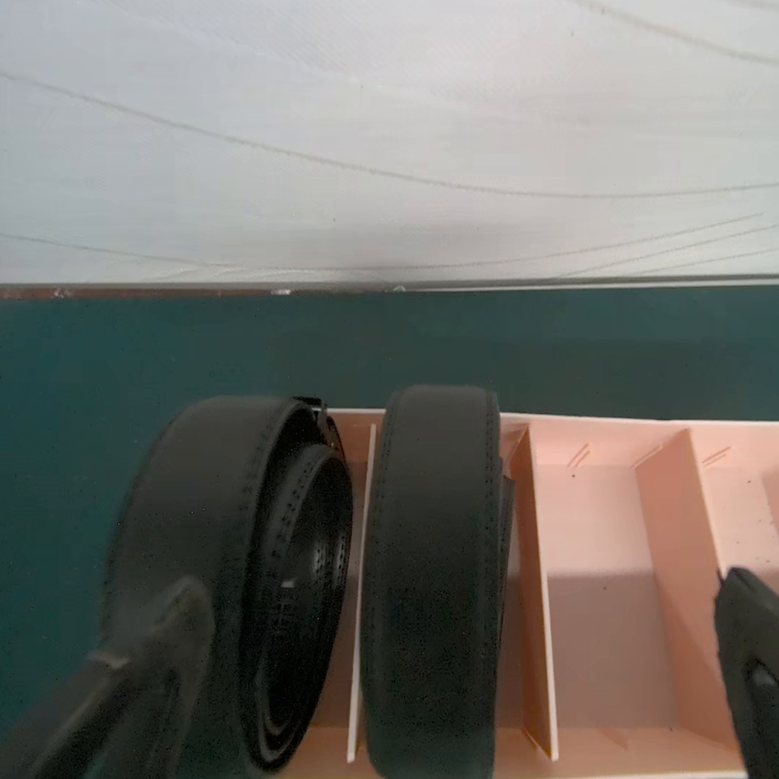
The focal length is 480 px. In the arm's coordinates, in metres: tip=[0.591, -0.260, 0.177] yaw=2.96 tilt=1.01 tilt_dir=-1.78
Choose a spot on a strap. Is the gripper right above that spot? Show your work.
Strap: pixel (443, 496)
Where the gripper would land: (442, 623)
Gap right in the picture ~ 0.000 m
Gap up in the picture ~ 0.027 m
Picture right, in the arm's axes = (cos(yaw), sin(yaw)) = (cos(2.96), sin(2.96)) = (-0.984, 0.181)
Picture up, in the arm's axes = (-sin(yaw), cos(yaw)) = (-0.181, -0.984)
Move = gap right * picture right + gap up * picture up = 0.000 * (-0.984, 0.181) + 0.027 * (-0.181, -0.984) = (-0.005, -0.027) m
New position = tip + move = (0.591, -0.260) + (-0.005, -0.027) = (0.586, -0.287) m
Distance to move = sqrt((-0.005)**2 + (-0.027)**2) = 0.027 m
Lined up (within 0.02 m)? 0.027 >= 0.02, so no
